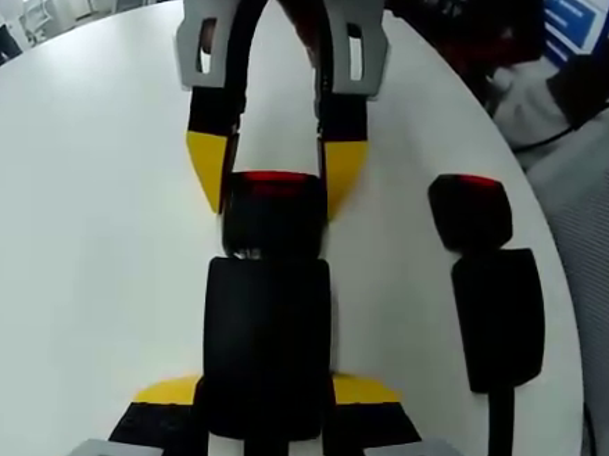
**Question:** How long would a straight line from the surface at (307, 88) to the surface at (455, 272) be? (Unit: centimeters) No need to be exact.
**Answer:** 19 cm.

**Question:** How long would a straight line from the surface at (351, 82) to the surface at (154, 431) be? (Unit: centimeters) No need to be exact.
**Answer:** 15 cm.

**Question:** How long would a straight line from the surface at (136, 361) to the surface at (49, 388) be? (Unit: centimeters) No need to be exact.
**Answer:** 6 cm.

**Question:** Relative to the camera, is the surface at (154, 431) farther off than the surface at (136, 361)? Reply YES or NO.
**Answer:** NO.

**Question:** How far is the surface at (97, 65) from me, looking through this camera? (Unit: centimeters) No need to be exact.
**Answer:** 25 cm.

